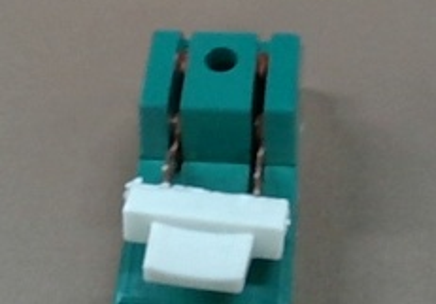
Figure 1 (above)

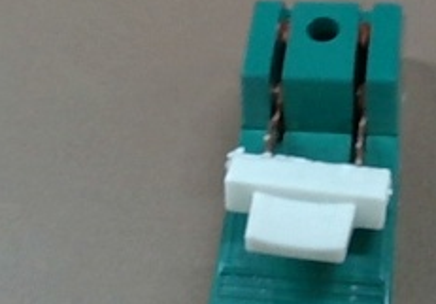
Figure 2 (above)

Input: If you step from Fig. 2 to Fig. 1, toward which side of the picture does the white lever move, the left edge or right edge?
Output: Left edge
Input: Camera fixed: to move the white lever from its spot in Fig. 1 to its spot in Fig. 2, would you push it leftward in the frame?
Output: No
